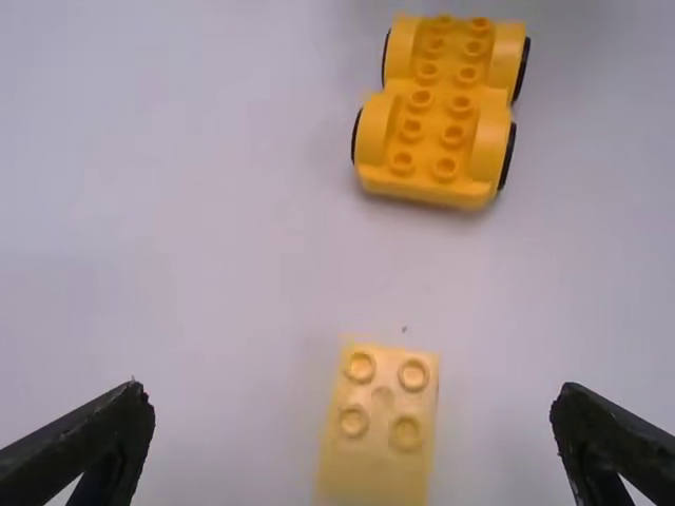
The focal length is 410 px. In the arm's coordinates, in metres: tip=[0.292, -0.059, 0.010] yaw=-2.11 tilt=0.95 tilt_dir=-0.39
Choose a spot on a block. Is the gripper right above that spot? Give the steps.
Block: pixel (381, 421)
Going straight down, the gripper lands at: (369, 419)
Offset right in the image: about 0.004 m
Offset up in the image: about 0.000 m
Image right, in the arm's axes = (cos(yaw), sin(yaw)) = (cos(-2.11), sin(-2.11)) = (-0.513, -0.858)
Image up, in the arm's axes = (-sin(yaw), cos(yaw)) = (0.858, -0.513)
Move = offset right * image right + offset up * image up = 0.004 * (-0.513, -0.858) + 0.000 * (0.858, -0.513) = (-0.002, -0.003) m
Target = tip + move = (0.292, -0.059) + (-0.002, -0.003) = (0.290, -0.062) m
Length of the move = sqrt((-0.002)^2 + (-0.003)^2) = 0.004 m
Lined up (within 0.02 m)? 0.004 < 0.02, so yes
